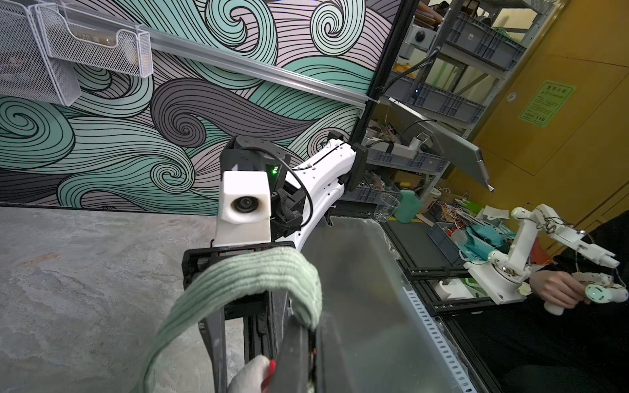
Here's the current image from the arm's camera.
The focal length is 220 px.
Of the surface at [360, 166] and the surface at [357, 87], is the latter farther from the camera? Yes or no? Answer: yes
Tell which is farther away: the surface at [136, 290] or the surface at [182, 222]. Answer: the surface at [182, 222]
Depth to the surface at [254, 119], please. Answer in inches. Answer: 24.2 inches
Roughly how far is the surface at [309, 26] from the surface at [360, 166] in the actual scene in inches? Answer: 13.1 inches
